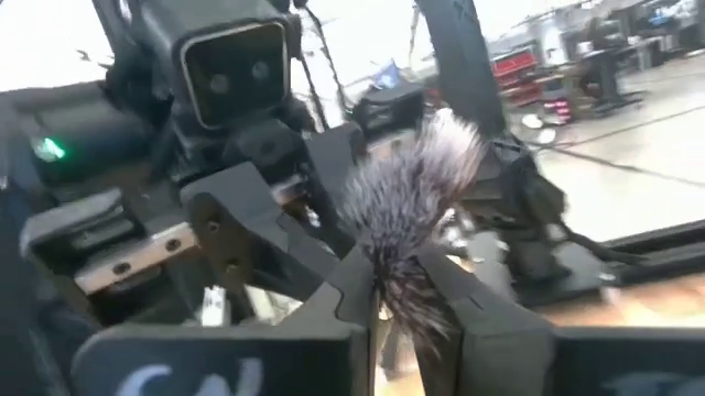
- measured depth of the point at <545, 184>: 374 mm.
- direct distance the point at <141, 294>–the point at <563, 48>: 5104 mm.
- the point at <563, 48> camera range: 4160 mm.
